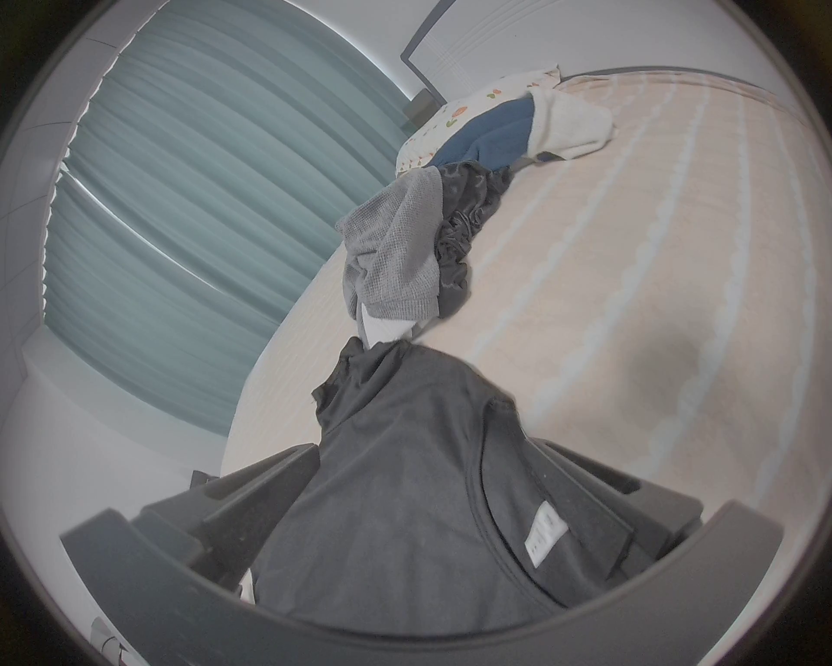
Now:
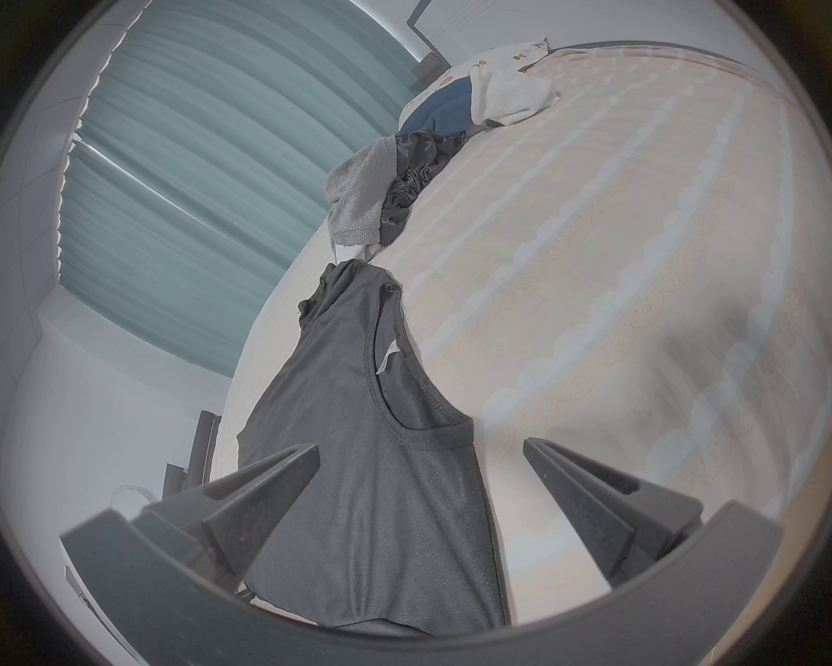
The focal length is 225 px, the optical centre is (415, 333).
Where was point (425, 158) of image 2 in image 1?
[475, 196]
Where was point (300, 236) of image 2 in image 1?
[295, 286]
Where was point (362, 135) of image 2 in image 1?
[358, 179]
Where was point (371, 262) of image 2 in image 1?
[422, 340]
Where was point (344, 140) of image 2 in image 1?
[340, 184]
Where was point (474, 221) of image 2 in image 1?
[609, 296]
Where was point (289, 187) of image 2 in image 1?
[283, 234]
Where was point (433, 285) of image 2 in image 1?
[580, 404]
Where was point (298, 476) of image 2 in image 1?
on the gripper
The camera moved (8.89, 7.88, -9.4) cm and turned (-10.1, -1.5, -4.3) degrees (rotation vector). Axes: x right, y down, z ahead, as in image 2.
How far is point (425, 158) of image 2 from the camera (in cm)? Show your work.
Match in image 1: (475, 196)
Lens distortion: too large to triangulate
Depth: about 33.2 cm
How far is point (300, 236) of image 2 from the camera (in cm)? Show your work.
Match in image 1: (295, 286)
Lens distortion: too large to triangulate
Depth: about 142.0 cm
